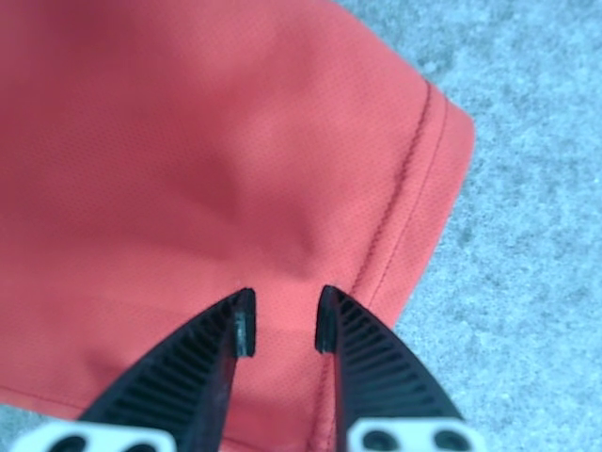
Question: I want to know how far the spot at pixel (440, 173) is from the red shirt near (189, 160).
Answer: 3.3 inches

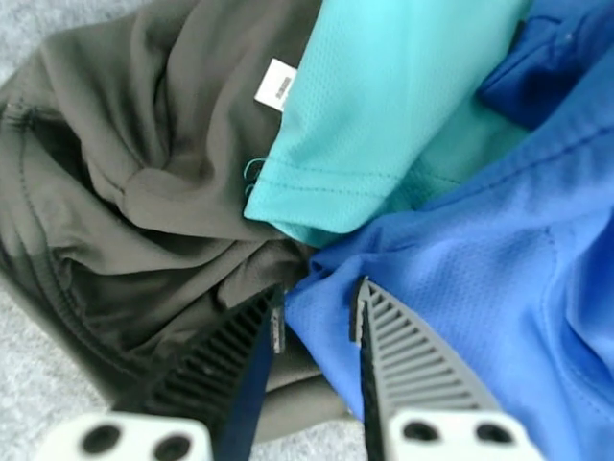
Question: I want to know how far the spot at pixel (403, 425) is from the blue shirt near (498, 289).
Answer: 2.3 inches

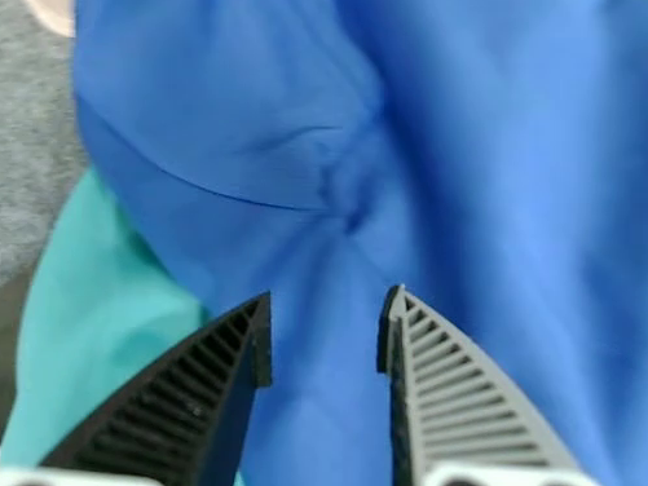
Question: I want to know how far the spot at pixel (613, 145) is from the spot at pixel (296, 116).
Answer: 4.5 inches

